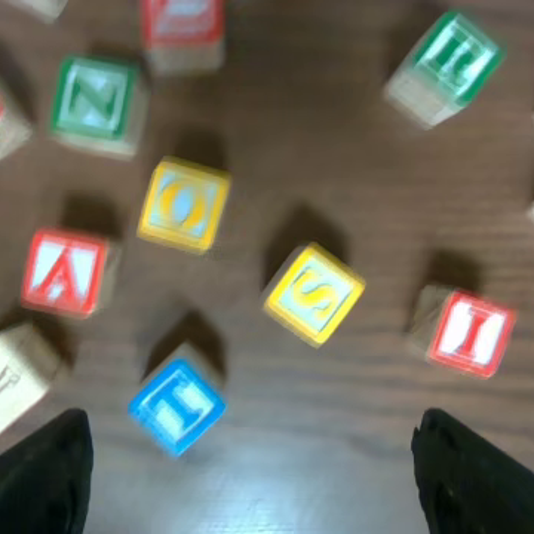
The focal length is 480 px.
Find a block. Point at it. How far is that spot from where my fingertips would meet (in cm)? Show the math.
Where the fingertips would meet: at (245, 437), depth ≈ 9.5 cm
Block: at (316, 288), depth ≈ 19.6 cm
Forward = object depth − fingertip depth = 19.6 − 9.5 = 10.1 cm
Right of the fingertips ≈ 2.8 cm
Down from the fingertips ≈ -2.5 cm
Straight-line distance = √(forward² + right² + down²) = √(10.1² + 2.8² + (-2.5)²) = 10.8 cm
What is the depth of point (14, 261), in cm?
22.0
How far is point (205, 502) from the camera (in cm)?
22.9
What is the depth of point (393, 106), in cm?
22.4
